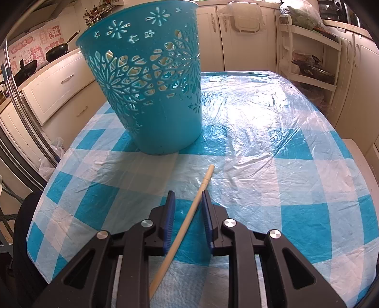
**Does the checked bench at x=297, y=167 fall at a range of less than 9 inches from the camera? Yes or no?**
Yes.

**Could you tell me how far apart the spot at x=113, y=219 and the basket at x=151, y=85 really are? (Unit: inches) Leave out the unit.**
5.2

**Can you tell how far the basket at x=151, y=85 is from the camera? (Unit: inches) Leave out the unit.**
4.3

